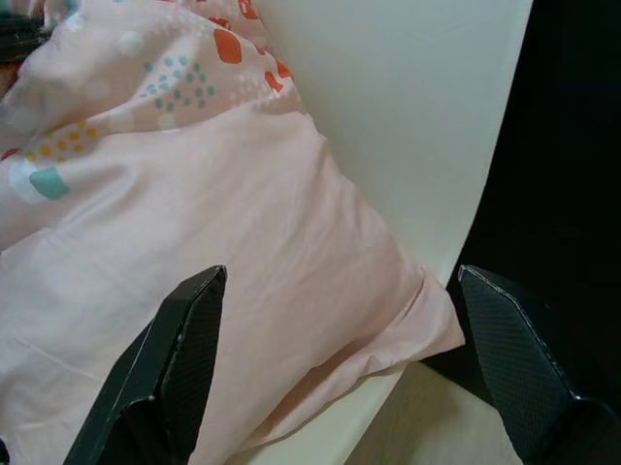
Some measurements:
Say the depth of pixel (195,59).
1: 41 inches
2: 22 inches
3: 78 inches
4: 11 inches
Answer: 4
Say the depth of pixel (472,194).
1: 5 inches
2: 8 inches
3: 14 inches
Answer: 3
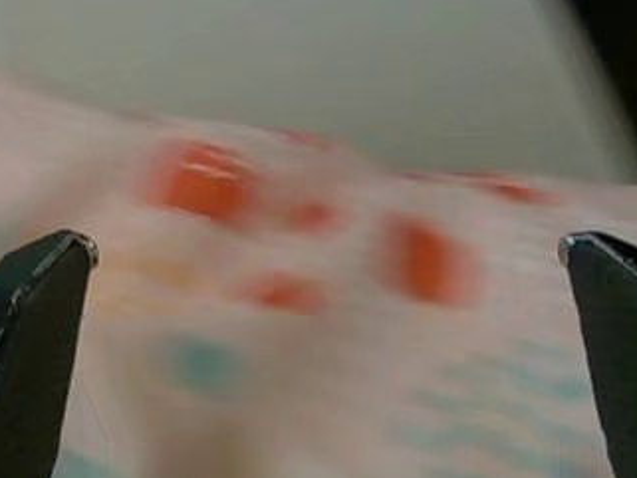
Say the depth of pixel (608,407).
1: 4 inches
2: 9 inches
3: 6 inches
4: 14 inches
Answer: 1
Say the depth of pixel (584,332).
1: 1 inch
2: 4 inches
3: 2 inches
Answer: 2
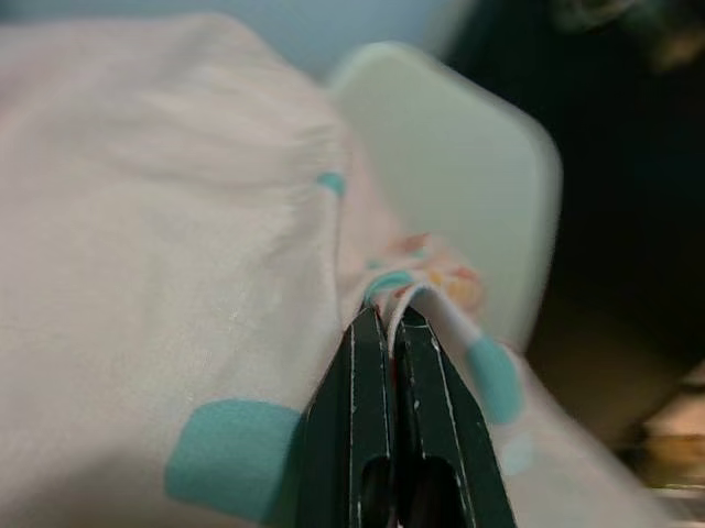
Say the depth of pixel (79,373).
1: 3 inches
2: 6 inches
Answer: 1
Say the depth of pixel (379,263).
1: 3 inches
2: 5 inches
Answer: 2
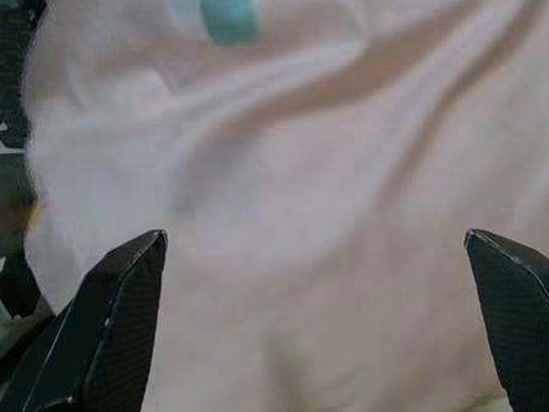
Say the depth of pixel (268,230).
1: 7 inches
2: 4 inches
Answer: 1
Say the depth of pixel (267,265).
1: 15 inches
2: 3 inches
3: 7 inches
Answer: 3
